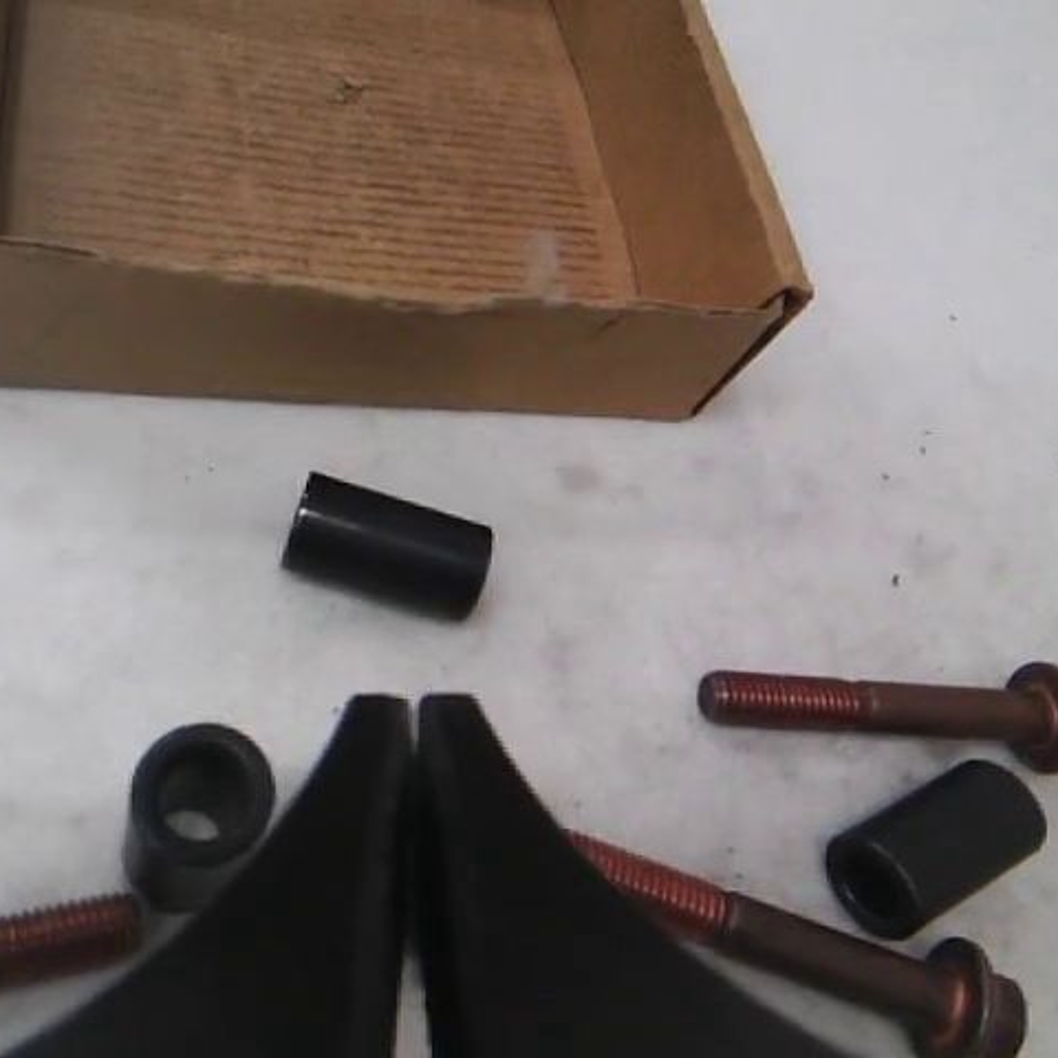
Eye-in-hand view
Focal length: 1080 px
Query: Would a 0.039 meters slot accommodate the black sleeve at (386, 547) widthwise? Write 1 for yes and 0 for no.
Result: 1
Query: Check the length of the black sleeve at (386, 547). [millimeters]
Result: around 34 millimeters
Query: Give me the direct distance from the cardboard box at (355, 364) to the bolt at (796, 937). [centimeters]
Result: around 11.7 centimeters
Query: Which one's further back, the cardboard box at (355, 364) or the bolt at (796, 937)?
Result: the cardboard box
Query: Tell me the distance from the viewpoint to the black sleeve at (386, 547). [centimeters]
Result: around 18.0 centimeters
